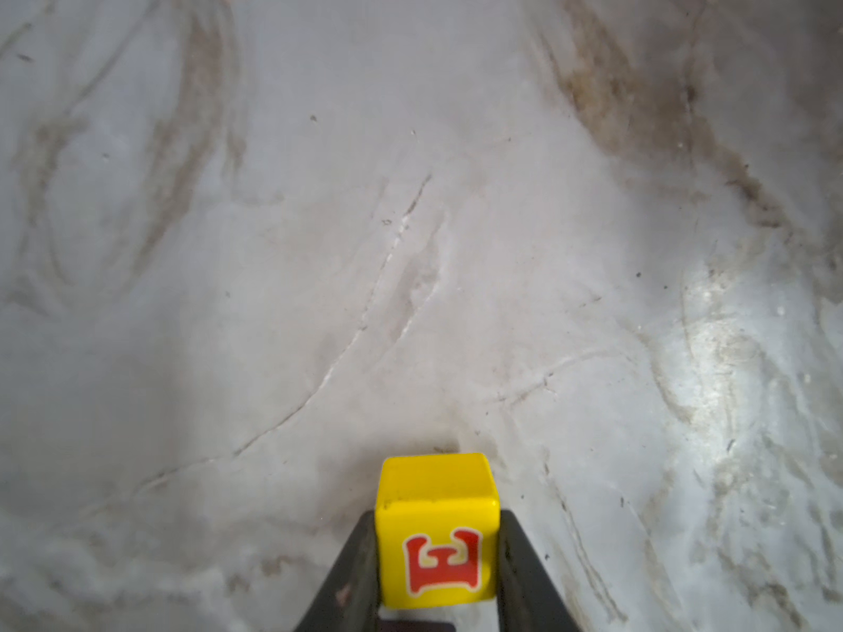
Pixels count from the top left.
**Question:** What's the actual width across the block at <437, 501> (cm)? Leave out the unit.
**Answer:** 3

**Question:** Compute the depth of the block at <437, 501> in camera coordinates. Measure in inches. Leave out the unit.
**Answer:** 3

